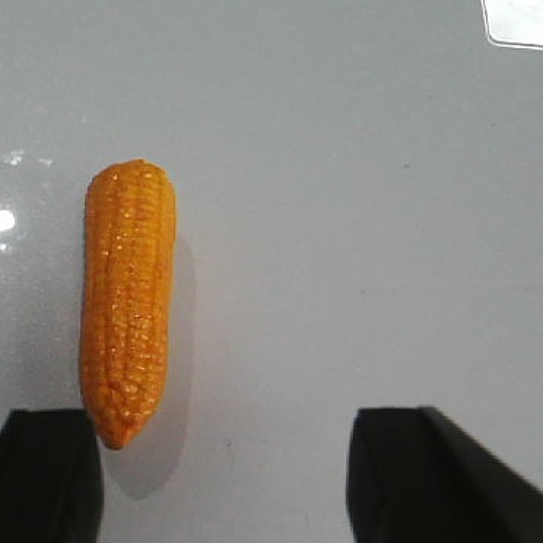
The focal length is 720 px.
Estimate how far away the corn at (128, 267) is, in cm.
33.7
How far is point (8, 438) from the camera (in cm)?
10.2
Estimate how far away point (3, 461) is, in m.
0.10
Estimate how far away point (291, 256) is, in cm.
37.8
